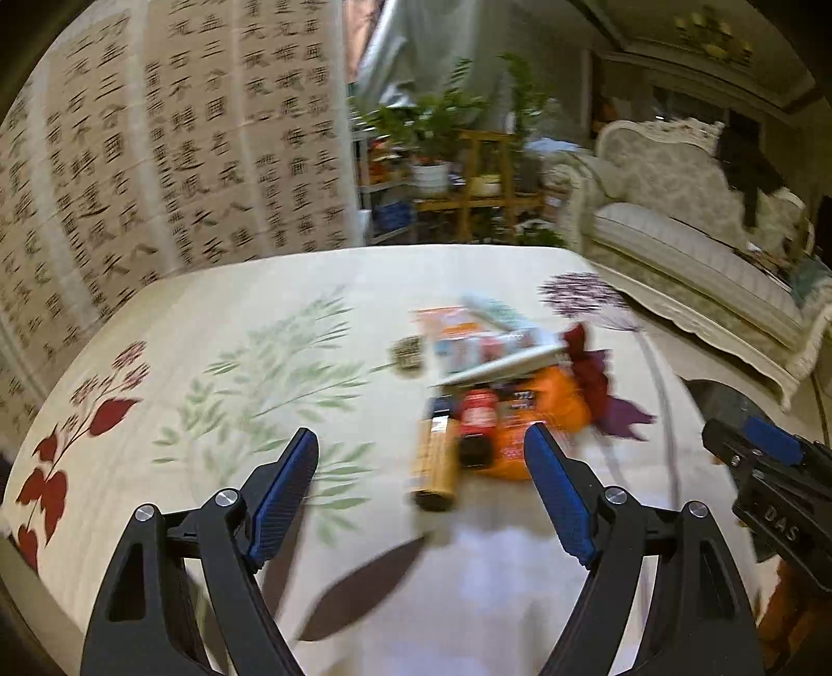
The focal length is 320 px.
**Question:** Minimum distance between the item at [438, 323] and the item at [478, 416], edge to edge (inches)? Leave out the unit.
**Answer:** 2.3

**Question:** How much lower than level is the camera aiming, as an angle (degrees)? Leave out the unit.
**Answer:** 38

